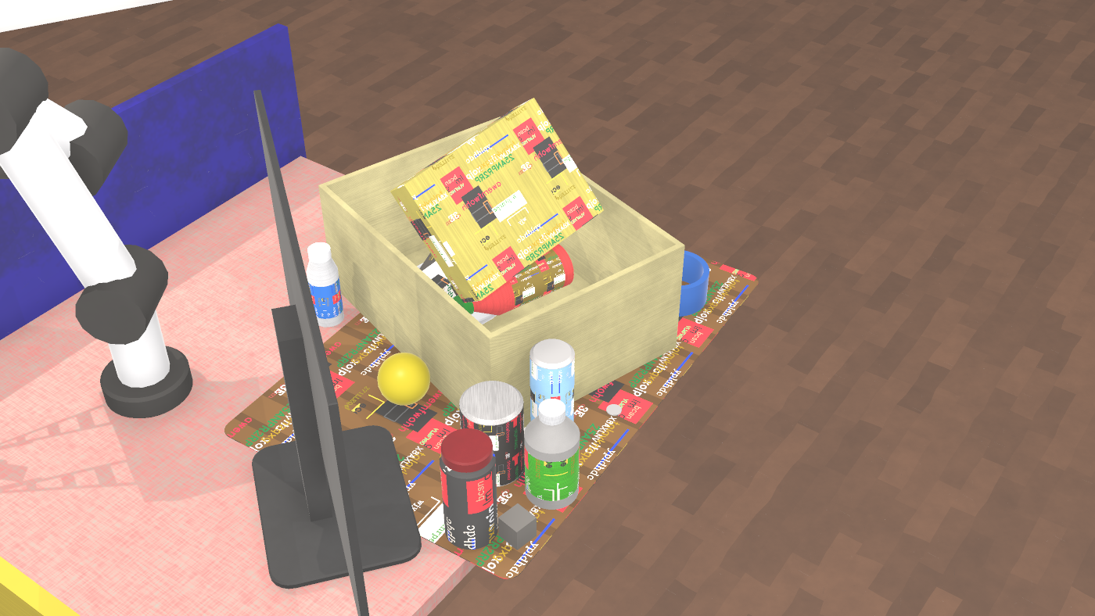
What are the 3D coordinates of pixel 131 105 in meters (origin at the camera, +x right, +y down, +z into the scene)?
(-0.579, -0.282, 1.710)

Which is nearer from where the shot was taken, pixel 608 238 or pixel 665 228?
pixel 608 238

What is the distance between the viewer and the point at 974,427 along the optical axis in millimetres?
2408

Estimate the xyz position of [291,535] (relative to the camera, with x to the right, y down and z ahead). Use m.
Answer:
(-0.289, 0.257, 1.387)

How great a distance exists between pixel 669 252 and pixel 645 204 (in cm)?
149.1

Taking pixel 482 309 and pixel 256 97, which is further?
pixel 482 309

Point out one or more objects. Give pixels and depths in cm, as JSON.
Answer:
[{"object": "bottle", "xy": [527, 284], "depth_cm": 162.1}]

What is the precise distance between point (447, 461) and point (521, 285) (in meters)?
0.375

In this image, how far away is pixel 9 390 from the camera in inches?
62.62

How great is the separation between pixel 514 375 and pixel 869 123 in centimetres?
213.7

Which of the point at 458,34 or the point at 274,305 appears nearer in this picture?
the point at 274,305

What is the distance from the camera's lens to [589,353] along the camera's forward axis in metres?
1.540

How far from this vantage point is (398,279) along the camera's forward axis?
5.104 feet

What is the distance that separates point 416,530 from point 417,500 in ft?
0.180

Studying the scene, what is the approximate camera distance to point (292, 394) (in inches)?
50.39

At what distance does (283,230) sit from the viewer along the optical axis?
1258 mm

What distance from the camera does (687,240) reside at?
2.896 meters

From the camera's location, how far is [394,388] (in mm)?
1525
